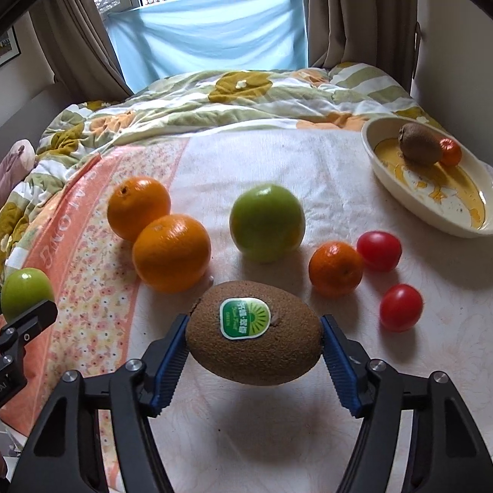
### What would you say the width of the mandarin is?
1.5 inches

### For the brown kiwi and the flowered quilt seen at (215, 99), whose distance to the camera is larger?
The flowered quilt

